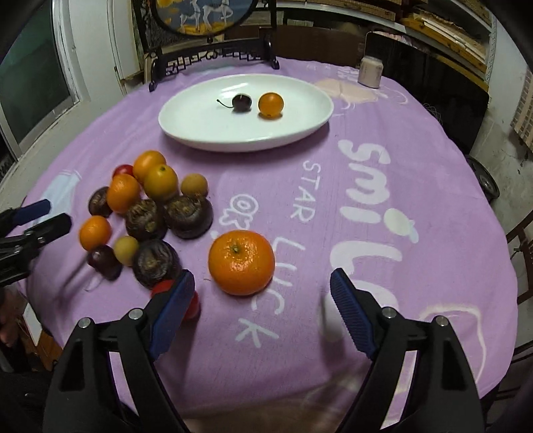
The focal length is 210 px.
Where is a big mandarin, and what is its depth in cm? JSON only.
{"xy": [242, 261], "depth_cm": 12.2}
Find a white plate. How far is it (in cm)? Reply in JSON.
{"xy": [299, 131], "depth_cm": 19.8}
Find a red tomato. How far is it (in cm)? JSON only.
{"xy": [195, 305], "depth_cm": 11.8}
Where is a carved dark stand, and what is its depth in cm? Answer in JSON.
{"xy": [213, 58], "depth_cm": 48.0}
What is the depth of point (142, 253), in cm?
13.5
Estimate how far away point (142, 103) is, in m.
0.385
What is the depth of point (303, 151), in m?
0.234
